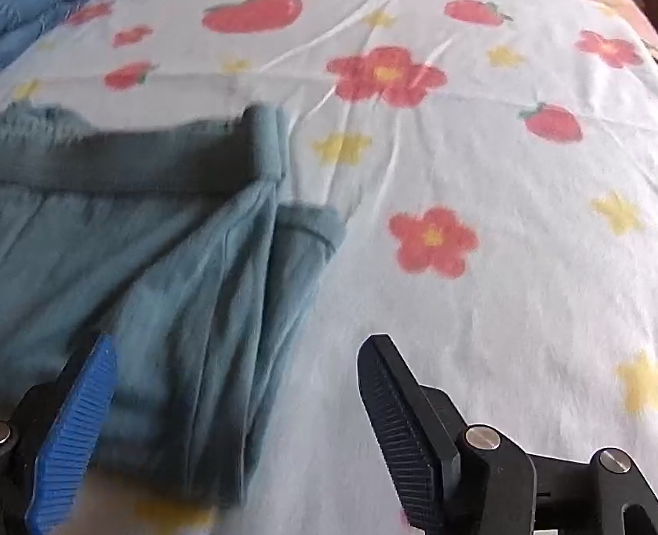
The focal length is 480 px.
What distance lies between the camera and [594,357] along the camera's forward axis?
0.495 feet

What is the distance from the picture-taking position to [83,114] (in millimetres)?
254

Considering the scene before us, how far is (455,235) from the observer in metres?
0.187

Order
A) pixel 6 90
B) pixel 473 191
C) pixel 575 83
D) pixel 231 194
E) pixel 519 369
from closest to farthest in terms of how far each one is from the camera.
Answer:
1. pixel 519 369
2. pixel 231 194
3. pixel 473 191
4. pixel 575 83
5. pixel 6 90

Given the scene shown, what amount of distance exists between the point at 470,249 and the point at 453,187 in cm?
3.4

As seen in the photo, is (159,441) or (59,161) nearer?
(159,441)

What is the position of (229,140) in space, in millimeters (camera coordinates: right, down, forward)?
(-38, -49, 181)

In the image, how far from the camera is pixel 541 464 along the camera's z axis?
0.262 feet

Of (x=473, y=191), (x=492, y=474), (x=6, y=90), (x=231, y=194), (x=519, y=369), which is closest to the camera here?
(x=492, y=474)

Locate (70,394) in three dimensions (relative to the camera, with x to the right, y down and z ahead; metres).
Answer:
(-0.049, 0.026, 0.083)

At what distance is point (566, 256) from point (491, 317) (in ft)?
0.151

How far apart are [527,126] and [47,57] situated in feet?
1.164

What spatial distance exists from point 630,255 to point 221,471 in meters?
0.175

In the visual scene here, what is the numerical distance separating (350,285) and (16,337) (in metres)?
0.120

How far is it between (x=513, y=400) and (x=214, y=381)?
9.4cm

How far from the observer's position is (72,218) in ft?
0.596

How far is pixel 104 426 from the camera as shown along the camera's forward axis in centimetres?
12.9

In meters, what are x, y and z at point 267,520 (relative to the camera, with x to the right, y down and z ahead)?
(-0.014, 0.072, 0.124)

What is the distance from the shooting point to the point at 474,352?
0.156 metres

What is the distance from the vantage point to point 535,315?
16.3 cm

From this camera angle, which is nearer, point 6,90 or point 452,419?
point 452,419

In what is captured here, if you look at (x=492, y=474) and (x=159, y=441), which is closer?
(x=492, y=474)

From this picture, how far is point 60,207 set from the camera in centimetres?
18.6
